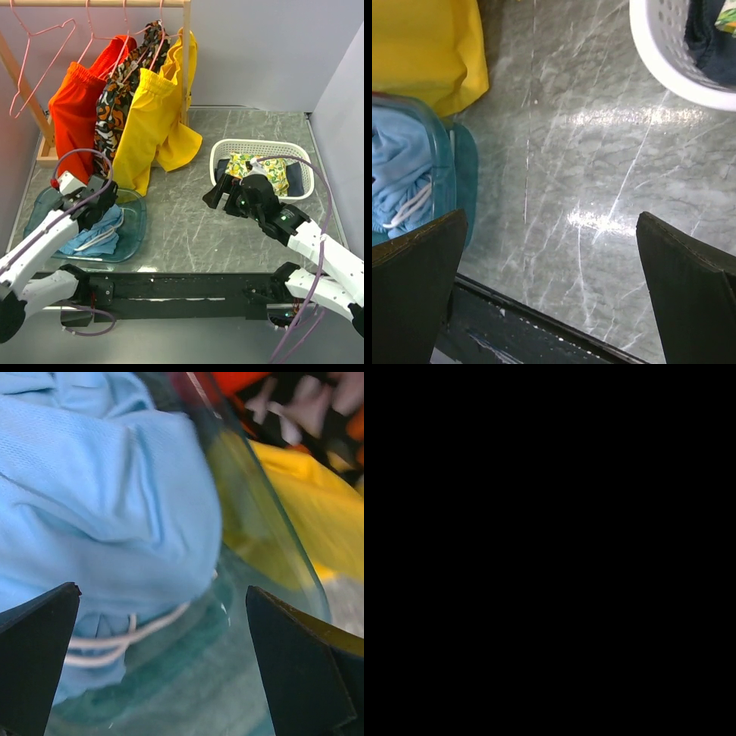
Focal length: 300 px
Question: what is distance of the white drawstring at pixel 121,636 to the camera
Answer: 21.3 centimeters

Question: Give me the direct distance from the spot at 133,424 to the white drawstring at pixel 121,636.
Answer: 14.2 centimeters

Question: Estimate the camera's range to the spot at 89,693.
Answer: 24.8 centimeters

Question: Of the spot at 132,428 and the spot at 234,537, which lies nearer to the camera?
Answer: the spot at 132,428

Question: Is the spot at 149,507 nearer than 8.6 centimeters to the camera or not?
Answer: no

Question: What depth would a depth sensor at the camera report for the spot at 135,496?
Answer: 17.0 centimeters

